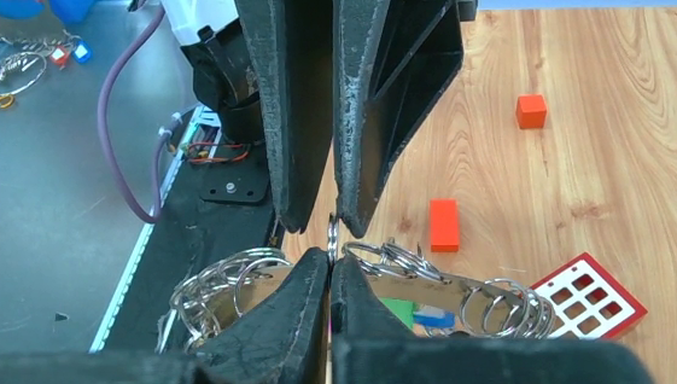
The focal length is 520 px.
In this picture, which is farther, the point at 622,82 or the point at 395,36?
the point at 622,82

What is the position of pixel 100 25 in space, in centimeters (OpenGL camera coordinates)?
(-34.6, 24.2, -76.5)

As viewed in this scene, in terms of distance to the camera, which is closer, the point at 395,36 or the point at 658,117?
the point at 395,36

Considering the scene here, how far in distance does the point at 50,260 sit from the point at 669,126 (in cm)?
64.2

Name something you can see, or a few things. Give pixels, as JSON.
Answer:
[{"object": "keyring", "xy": [333, 259]}]

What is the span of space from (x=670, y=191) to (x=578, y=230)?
0.332ft

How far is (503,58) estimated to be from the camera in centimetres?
61.7

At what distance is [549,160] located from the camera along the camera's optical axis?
1.697ft

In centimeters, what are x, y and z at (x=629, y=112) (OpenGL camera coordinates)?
(31.0, 8.4, -54.1)

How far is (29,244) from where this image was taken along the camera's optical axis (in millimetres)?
532

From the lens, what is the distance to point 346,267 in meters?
0.128

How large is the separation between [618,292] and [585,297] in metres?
0.025

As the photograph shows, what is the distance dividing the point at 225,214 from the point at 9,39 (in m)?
0.493

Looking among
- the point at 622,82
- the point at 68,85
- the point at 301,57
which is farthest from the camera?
the point at 68,85

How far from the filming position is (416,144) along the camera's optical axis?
1.810ft

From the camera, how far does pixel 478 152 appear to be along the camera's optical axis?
0.535 m

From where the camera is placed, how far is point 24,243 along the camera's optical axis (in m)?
0.534

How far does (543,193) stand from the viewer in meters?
0.494
